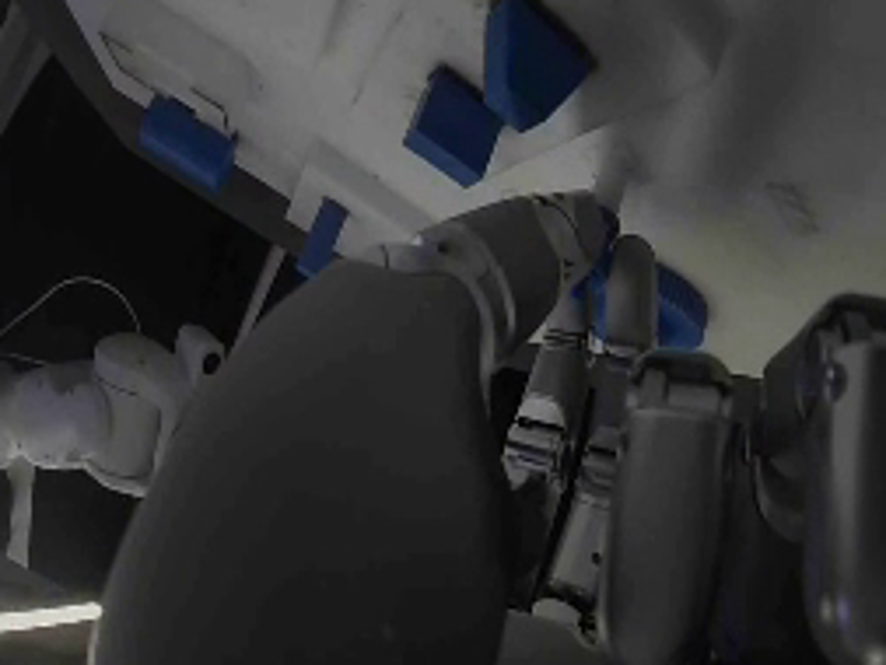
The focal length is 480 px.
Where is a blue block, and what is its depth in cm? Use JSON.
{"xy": [450, 131], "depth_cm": 11.9}
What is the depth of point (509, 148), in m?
0.14
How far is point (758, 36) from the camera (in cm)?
7.3
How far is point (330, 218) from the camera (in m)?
0.26
